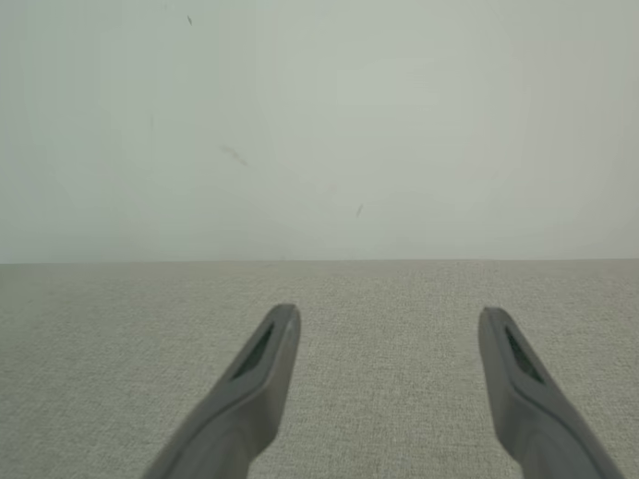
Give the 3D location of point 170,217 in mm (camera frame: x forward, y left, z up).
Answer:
(697, 213, 31)

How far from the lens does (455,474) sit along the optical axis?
0.668 ft

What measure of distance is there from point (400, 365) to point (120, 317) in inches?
8.95

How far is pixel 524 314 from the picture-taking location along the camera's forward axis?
319mm

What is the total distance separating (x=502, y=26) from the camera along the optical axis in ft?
1.606

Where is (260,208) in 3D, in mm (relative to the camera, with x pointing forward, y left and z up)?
(658, 81, 43)

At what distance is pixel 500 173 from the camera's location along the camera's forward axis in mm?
557

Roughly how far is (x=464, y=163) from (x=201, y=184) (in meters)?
0.359

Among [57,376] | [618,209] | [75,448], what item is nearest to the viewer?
[75,448]

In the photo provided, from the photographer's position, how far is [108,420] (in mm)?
270

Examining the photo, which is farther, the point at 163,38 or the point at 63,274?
the point at 163,38

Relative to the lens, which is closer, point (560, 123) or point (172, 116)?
point (560, 123)

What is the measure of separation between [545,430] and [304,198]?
57.8cm

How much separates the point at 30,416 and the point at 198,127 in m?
0.427

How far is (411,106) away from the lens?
0.551m

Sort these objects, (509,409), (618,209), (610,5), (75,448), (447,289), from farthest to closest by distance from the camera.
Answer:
(618,209), (610,5), (447,289), (75,448), (509,409)

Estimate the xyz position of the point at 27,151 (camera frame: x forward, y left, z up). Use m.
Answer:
(0.709, 0.412, 0.124)

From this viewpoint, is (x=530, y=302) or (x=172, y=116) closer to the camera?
(x=530, y=302)

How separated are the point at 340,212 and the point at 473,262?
0.251 metres

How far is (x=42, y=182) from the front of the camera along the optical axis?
2.381 feet

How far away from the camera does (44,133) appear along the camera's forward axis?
69.0cm

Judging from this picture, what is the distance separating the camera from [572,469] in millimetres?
61

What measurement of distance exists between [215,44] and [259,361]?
0.565 m
